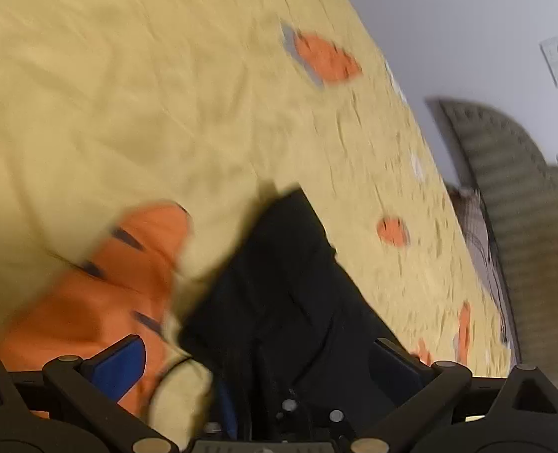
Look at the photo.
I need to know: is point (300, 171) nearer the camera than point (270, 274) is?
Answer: no
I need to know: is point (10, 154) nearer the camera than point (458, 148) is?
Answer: yes
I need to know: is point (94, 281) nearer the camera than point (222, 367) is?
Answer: yes
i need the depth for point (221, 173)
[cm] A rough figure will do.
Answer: 27 cm
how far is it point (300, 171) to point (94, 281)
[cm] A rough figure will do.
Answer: 23 cm
